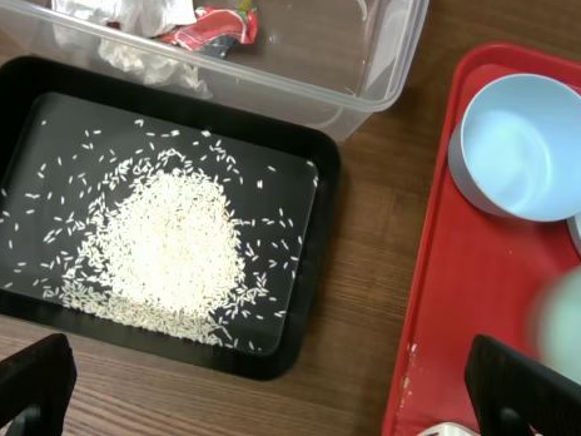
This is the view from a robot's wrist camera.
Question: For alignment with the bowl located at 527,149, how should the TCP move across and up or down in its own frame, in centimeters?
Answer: 22.7 centimeters to the right; 3.7 centimeters down

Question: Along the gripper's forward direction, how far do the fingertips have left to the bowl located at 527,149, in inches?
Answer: about 11.0 inches

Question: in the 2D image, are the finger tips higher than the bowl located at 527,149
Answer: no

